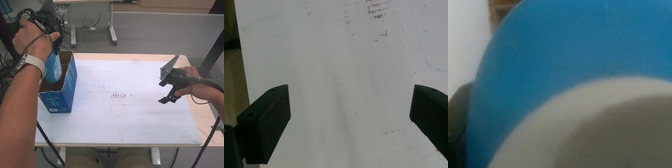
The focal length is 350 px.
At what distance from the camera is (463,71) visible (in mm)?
415

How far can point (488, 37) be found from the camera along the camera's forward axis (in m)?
0.407

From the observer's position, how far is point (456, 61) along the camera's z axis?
41.6cm

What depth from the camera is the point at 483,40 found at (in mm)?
409

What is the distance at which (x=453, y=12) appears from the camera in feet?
1.359

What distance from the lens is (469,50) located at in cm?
41.2

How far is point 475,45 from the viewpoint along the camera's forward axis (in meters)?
0.411
